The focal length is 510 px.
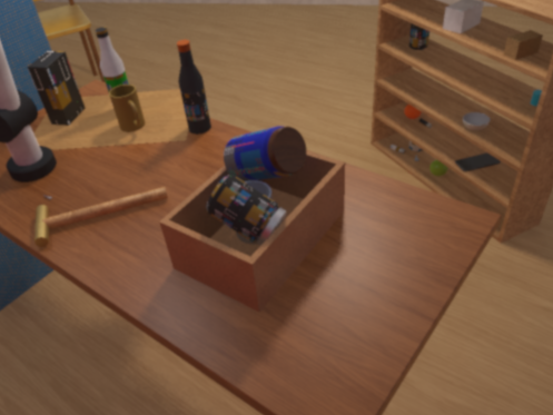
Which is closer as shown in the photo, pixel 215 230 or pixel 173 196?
pixel 215 230

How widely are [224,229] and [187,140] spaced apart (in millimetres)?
363

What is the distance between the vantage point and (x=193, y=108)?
1.266 metres

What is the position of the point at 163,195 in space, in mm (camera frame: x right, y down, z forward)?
(-247, -27, 1106)

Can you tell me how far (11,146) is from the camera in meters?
1.169

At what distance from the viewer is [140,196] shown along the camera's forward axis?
1.097m

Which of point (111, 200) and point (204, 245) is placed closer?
point (204, 245)

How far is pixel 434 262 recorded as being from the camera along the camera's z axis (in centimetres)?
92.9

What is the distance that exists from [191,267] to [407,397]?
0.922 m

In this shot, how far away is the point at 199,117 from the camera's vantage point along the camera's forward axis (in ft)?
4.215

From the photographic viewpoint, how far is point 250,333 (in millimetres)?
838

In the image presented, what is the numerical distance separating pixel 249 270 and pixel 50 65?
87.2 cm

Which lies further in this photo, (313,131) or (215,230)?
(313,131)

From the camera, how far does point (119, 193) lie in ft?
3.780

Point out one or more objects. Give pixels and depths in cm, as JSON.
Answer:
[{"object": "box", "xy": [57, 87], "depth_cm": 133.9}, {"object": "hammer", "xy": [89, 213], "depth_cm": 107.4}, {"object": "jar", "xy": [265, 154], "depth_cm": 88.5}, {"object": "mug", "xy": [127, 108], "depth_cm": 130.6}]

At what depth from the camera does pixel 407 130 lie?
225.8 cm

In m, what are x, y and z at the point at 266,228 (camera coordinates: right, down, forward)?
(-0.016, 0.034, 0.824)

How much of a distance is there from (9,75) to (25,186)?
264 mm
